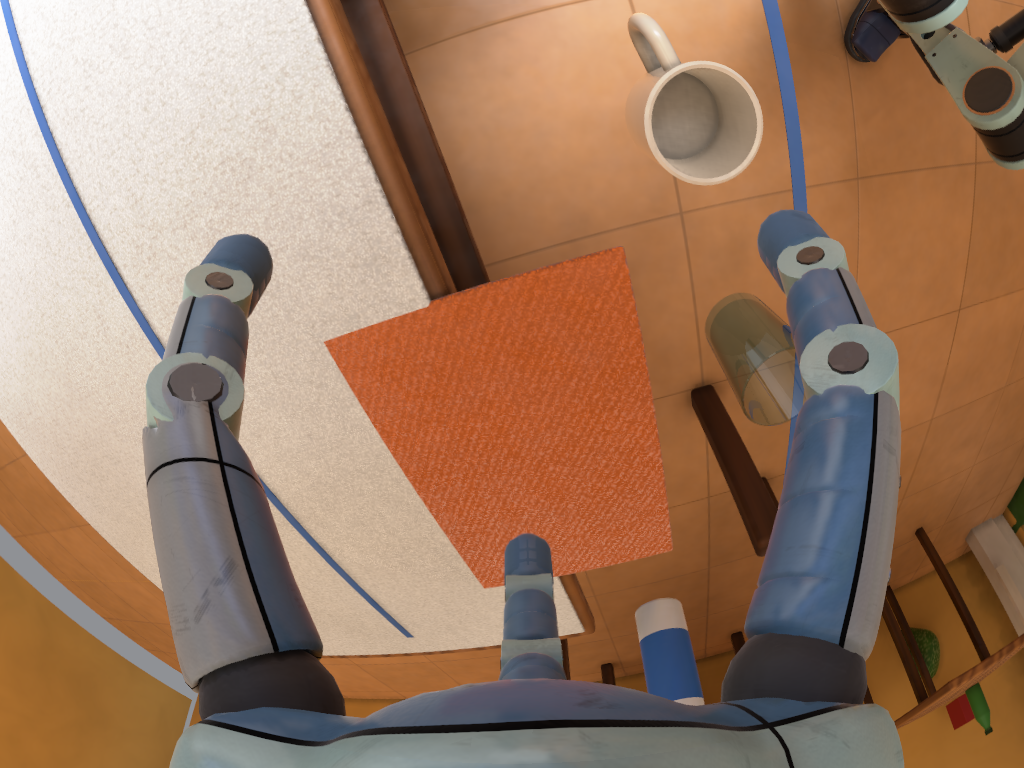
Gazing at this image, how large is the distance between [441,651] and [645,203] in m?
0.795

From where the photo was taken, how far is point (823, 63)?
542 millimetres

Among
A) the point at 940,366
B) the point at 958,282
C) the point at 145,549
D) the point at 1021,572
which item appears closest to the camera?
the point at 145,549

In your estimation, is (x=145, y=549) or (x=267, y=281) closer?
(x=267, y=281)

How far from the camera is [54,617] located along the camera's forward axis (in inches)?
72.97

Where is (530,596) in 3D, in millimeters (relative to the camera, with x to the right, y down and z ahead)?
(6, 70, 149)

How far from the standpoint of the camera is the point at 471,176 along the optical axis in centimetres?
68.0

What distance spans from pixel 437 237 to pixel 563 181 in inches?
11.52

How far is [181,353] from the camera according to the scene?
0.071 metres

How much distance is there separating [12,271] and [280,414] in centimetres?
35.2

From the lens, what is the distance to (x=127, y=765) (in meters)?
1.818

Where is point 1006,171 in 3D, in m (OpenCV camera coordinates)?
(1.090, -0.469, 0.584)

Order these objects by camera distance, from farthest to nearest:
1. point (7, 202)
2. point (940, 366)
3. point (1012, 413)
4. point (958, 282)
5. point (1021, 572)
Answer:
point (1021, 572) > point (1012, 413) > point (940, 366) > point (958, 282) > point (7, 202)

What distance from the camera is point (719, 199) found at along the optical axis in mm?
695

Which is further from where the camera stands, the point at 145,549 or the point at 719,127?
the point at 145,549

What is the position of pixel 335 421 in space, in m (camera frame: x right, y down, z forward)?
(-0.156, 0.033, 0.407)

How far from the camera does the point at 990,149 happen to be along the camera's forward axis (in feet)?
0.984

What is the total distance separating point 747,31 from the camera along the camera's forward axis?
530 millimetres

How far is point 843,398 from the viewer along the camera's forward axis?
60mm

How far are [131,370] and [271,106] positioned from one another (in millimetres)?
297

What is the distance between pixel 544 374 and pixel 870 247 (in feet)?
2.595

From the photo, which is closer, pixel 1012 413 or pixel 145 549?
pixel 145 549

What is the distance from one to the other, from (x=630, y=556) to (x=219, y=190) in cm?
54.8
